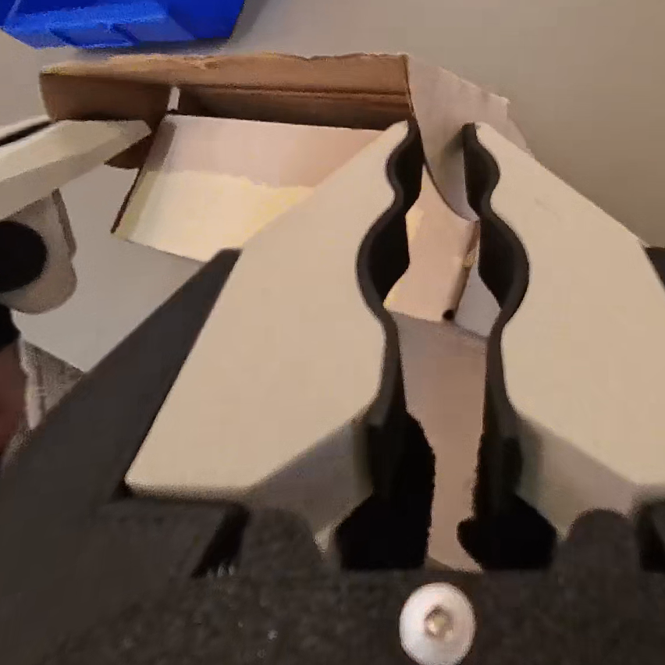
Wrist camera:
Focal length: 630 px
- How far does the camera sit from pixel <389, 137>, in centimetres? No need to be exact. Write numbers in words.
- Twelve centimetres
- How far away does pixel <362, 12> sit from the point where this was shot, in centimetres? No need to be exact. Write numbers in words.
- Thirty-four centimetres
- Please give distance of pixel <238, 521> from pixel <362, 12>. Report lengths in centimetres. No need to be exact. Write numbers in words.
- Thirty-four centimetres
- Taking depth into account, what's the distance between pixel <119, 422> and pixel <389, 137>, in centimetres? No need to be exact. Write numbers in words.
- Seven centimetres
